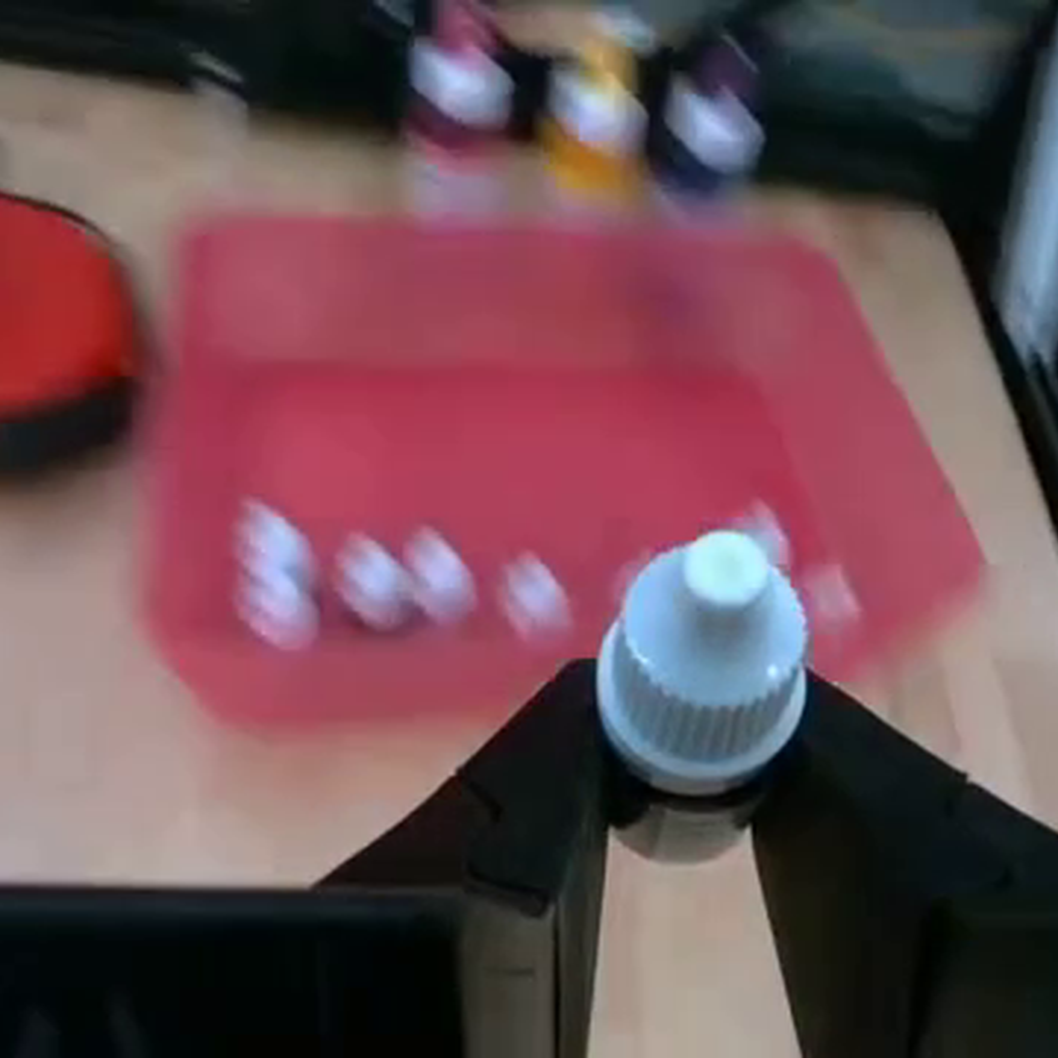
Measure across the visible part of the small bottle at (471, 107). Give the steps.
True size: about 3.9 cm
Edge pixels: (409, 107), (506, 107)
Size in the image = 506 - 409 = 97 px
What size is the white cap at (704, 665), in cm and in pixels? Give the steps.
True size: about 2.0 cm
Edge pixels: (619, 751), (786, 584)
Size in the image = sqrt((786 - 619)^2 + (751 - 584)^2) = 236 px
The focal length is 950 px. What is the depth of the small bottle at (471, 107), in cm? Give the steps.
Distance = focal length * true size / size in the image = 950 * 3.9 / 97 = 38.2 cm
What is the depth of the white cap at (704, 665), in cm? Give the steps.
Distance = focal length * true size / size in the image = 950 * 2.0 / 236 = 8.1 cm
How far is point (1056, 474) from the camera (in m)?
0.434
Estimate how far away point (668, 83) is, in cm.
39.7
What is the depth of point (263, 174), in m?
0.471
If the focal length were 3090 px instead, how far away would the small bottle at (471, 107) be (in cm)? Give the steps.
Distance = focal length * true size / size in the image = 3090 * 3.9 / 97 = 124.2 cm
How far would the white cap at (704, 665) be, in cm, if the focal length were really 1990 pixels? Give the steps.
Distance = focal length * true size / size in the image = 1990 * 2.0 / 236 = 16.9 cm
